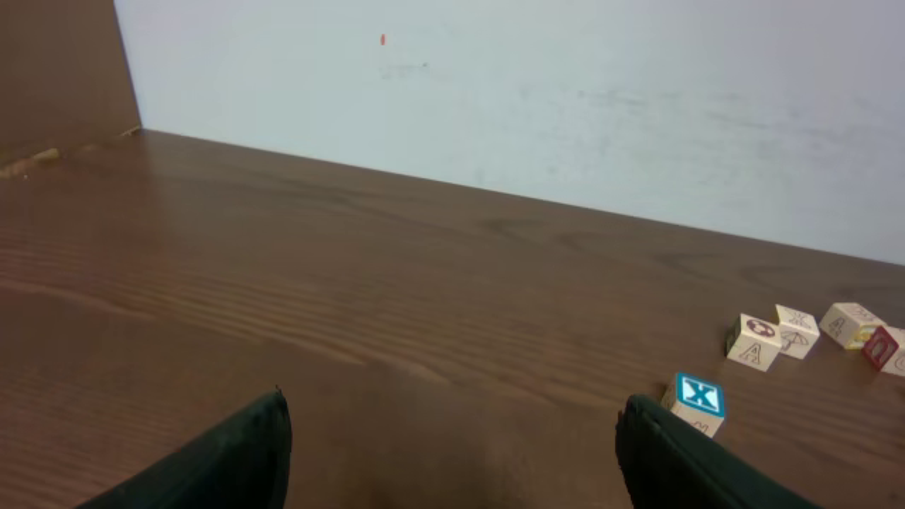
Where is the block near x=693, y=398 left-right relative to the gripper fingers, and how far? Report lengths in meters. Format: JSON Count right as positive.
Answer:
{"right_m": 0.154}
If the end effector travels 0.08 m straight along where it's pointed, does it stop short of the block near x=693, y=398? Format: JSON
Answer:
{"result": true}
